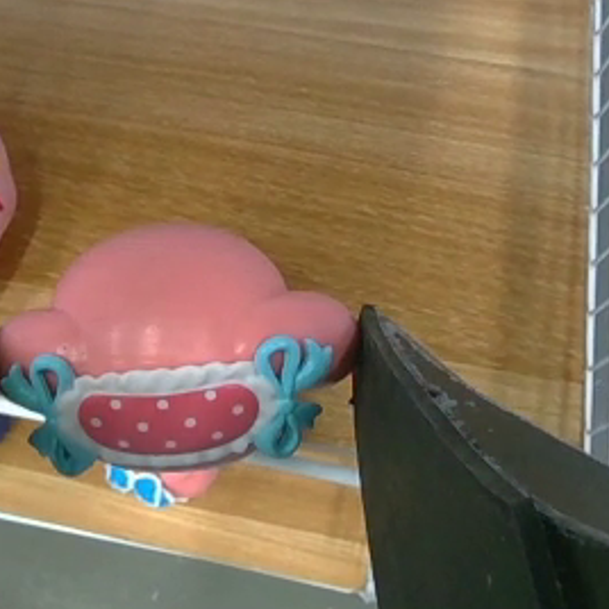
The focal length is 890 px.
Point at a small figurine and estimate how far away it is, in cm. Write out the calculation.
Position in the image: (173, 355)
Edges: (55, 291), (294, 450)
Size in the image = sqrt((294 - 55)**2 + (450 - 291)**2) = 287 px
Real size ~ 4.4 cm
Depth = focal length * real size / size in the image = 890 * 4.4 / 287 = 13.6 cm
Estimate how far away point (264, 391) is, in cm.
12.9
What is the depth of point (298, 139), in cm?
20.7
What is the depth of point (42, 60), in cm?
21.8
